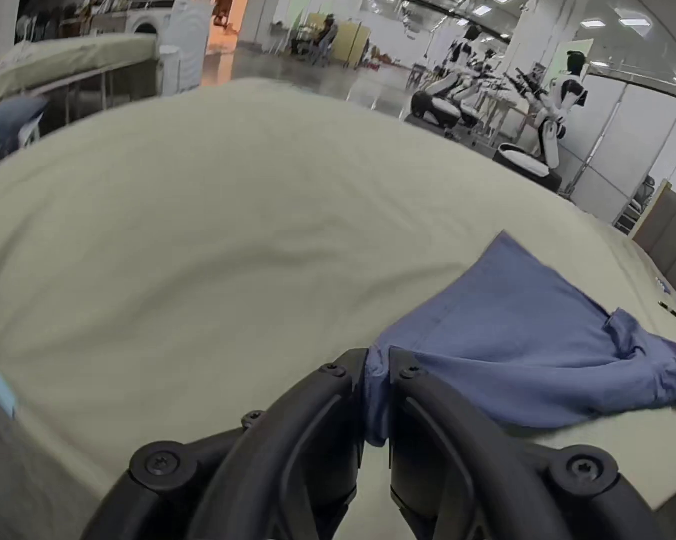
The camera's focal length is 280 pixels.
Q1. Is the spot at x=352, y=338 nearer to the camera than the spot at x=179, y=193, or the other way round?
Options: the spot at x=352, y=338 | the spot at x=179, y=193
A1. the spot at x=352, y=338

Q2. From the camera, how far is the spot at x=218, y=91?
Options: 17.9 inches | 27.7 inches
A2. 27.7 inches

Q3. What's the distance to the spot at x=462, y=69 from the camera position?
Options: 51.5 inches | 227.0 inches | 24.5 inches | 108.1 inches
A3. 108.1 inches

Q4. What is the distance between the camera and the spot at x=326, y=219?
Options: 14.0 inches | 19.7 inches
A4. 14.0 inches

Q5. How far into the scene is the spot at x=161, y=188, counting from the camera?
Options: 6.1 inches | 12.4 inches
A5. 12.4 inches

